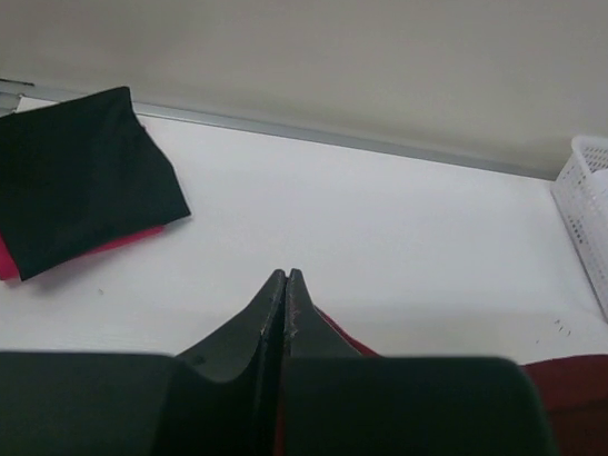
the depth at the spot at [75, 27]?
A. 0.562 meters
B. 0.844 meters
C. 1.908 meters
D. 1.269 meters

A

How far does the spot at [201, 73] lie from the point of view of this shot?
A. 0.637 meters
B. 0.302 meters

A

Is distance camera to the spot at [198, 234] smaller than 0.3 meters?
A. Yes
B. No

B

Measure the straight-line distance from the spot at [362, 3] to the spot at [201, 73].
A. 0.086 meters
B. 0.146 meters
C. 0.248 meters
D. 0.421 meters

C

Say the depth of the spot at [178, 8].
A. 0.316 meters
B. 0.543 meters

B

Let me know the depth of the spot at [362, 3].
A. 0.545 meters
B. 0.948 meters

A

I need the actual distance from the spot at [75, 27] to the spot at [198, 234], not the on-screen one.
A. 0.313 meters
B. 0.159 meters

A

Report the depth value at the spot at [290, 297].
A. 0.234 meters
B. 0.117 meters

B

